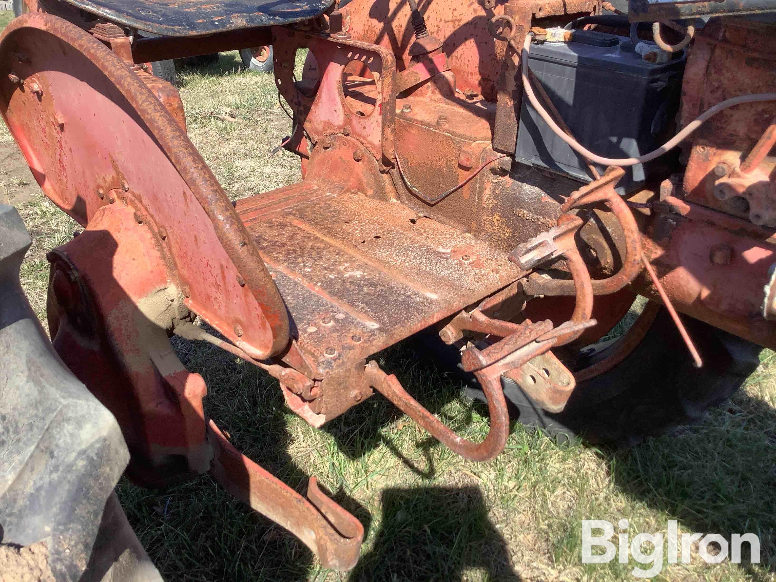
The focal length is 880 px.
From this photo, how wide is the thin steel rod at pixel <672, 312>? In cm, please. Number only.
1

Before the grasp: does the black battery fit within a 20 centimetres grip aperture? True or false?
False.

Where along the depth axis is the thin steel rod at pixel <672, 312>, counting from the camera? In cm, please. Number only.
135

